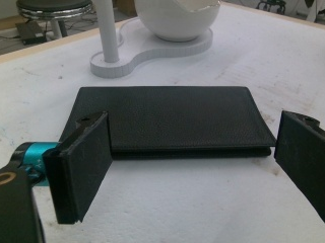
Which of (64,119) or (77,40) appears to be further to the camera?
(77,40)

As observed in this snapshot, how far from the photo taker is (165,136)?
0.196 m

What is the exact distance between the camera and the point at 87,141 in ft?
0.271

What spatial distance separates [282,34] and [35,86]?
46.7 cm

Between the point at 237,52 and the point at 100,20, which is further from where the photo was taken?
the point at 237,52

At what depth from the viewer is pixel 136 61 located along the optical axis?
32.4cm

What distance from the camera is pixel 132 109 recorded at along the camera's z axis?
223 millimetres

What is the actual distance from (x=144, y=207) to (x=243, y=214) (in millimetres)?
73

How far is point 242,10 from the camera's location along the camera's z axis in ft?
1.896

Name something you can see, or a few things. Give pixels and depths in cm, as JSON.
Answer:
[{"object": "wallet", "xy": [166, 119], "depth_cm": 21.3}]

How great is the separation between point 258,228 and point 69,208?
13.4 cm

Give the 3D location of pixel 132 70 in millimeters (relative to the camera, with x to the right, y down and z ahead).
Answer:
(-42, -73, 315)

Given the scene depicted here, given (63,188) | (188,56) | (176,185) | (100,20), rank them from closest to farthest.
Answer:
(63,188) < (176,185) < (100,20) < (188,56)

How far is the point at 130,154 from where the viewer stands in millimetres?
191

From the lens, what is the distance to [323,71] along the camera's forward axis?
332mm

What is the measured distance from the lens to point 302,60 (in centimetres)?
36.1

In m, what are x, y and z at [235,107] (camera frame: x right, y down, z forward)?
(0.076, -0.014, 0.227)

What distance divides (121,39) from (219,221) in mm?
315
